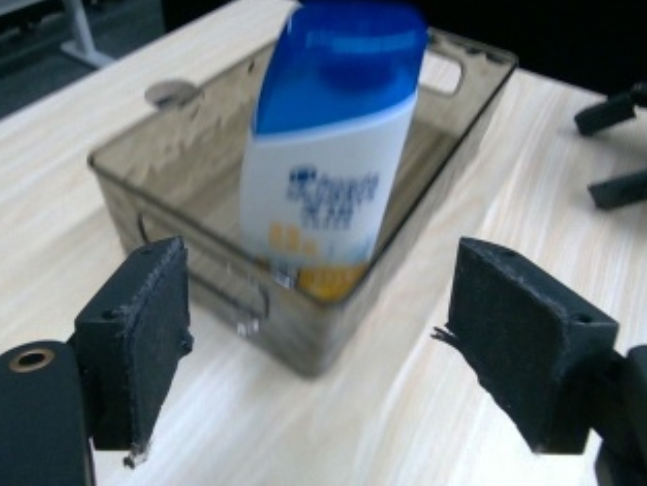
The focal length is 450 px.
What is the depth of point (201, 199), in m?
0.324
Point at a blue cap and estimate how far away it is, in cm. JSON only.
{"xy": [346, 69], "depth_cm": 13.2}
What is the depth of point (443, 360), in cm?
24.9
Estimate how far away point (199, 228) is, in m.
0.203
